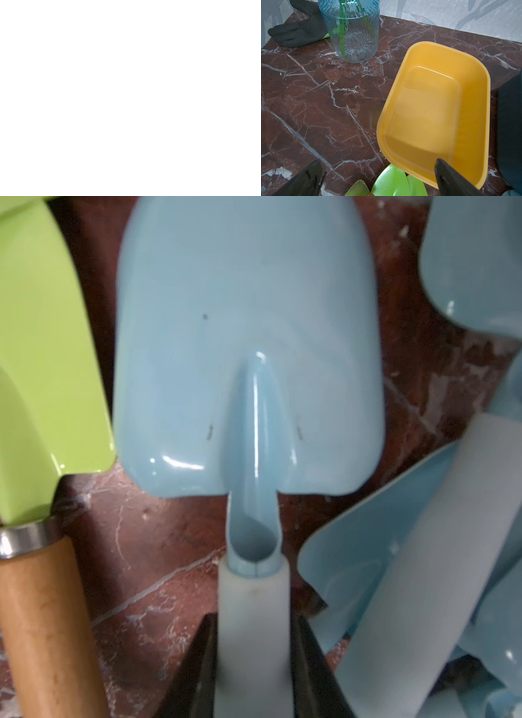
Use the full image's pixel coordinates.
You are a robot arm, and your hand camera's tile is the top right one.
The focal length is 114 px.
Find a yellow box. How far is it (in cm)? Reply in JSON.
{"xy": [435, 108], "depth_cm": 25.7}
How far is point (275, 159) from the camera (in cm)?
21.3
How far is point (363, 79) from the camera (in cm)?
28.7
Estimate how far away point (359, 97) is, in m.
0.268
